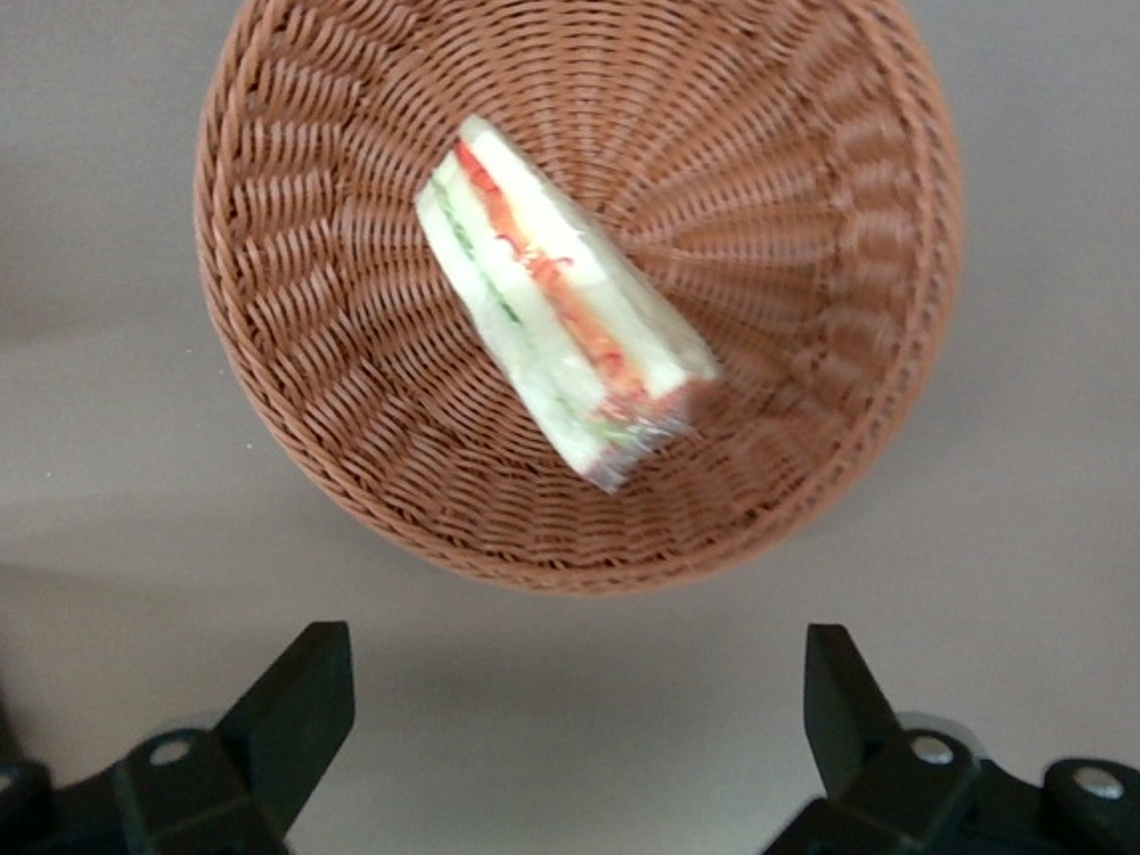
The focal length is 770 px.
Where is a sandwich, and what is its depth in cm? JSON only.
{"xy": [564, 303], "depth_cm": 25.3}
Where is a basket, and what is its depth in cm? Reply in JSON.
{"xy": [796, 140], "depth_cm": 32.2}
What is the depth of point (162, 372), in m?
0.365
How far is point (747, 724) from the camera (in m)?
0.425
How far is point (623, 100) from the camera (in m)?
0.318
